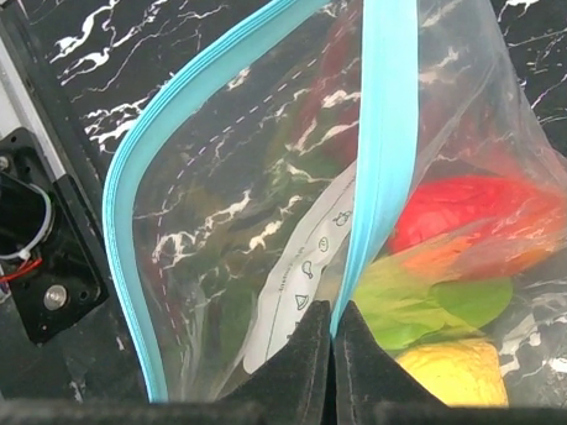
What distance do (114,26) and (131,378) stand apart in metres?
0.327

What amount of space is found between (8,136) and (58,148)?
0.056m

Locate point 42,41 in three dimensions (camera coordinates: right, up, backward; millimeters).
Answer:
(-232, 166, -556)

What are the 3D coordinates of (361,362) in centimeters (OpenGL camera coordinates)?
(1.4, -2.8, -9.6)

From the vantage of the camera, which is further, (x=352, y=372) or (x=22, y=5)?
(x=22, y=5)

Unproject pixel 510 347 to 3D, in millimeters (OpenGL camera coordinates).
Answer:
(137, -82, -307)

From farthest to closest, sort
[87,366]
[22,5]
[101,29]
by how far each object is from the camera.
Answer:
1. [22,5]
2. [101,29]
3. [87,366]

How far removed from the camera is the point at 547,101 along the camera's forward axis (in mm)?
354

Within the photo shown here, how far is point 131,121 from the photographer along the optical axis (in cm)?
47.8

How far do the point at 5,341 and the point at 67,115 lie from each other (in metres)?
0.204

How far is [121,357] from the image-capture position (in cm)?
40.1

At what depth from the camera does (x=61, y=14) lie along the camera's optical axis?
1.838ft

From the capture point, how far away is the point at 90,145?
48.8 cm

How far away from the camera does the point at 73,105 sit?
0.508 metres

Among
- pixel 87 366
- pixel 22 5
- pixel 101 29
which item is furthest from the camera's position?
pixel 22 5

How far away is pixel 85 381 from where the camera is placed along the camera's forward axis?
0.403 metres

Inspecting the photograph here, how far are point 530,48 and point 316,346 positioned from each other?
0.347 metres

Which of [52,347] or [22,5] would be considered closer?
[52,347]

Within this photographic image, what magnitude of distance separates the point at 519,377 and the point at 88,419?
0.317 meters

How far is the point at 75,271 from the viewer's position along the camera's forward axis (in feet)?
1.426

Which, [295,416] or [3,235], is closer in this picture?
[295,416]

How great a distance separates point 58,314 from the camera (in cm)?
42.6
